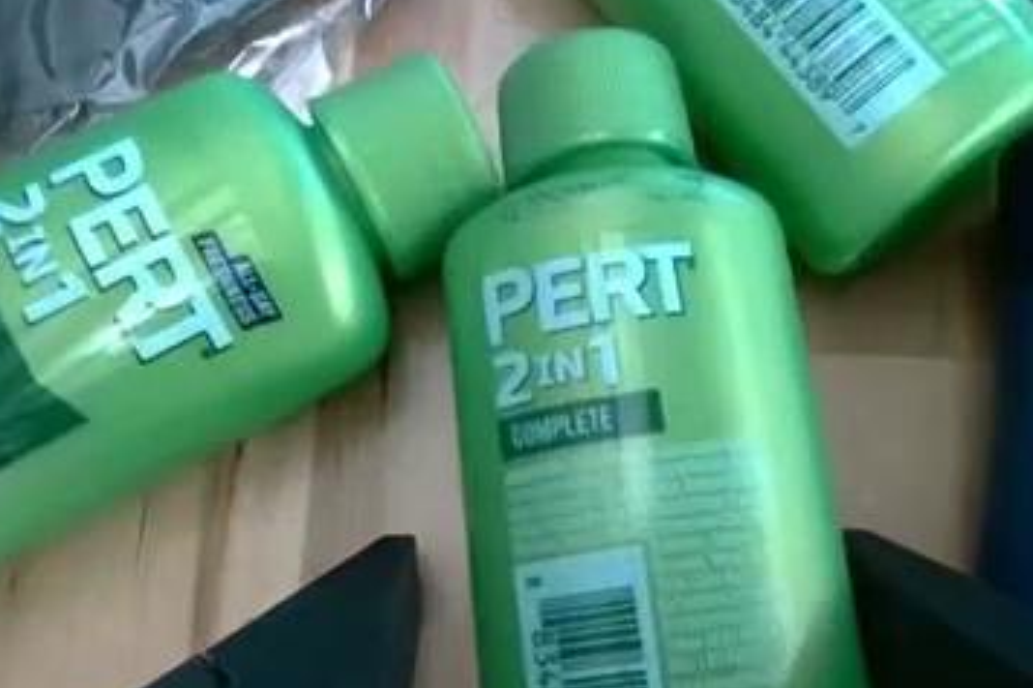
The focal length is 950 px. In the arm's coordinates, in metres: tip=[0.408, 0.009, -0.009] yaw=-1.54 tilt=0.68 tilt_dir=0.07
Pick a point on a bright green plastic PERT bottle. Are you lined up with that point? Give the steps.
Bright green plastic PERT bottle: at (663, 550)
Where the gripper would land if lowered vertically: (640, 564)
Offset right in the image: about 0.001 m
Offset up in the image: about -0.002 m
Image right, in the arm's axes = (cos(yaw), sin(yaw)) = (cos(-1.54), sin(-1.54)) = (0.031, -1.000)
Image up, in the arm's axes = (-sin(yaw), cos(yaw)) = (1.000, 0.031)
Move = offset right * image right + offset up * image up = 0.001 * (0.031, -1.000) + (-0.002) * (1.000, 0.031) = (-0.002, -0.001) m
Target = tip + move = (0.408, 0.009) + (-0.002, -0.001) = (0.406, 0.008) m
Length of the move = sqrt((-0.002)^2 + (-0.001)^2) = 0.002 m
Lined up (within 0.02 m)? 0.002 < 0.02, so yes
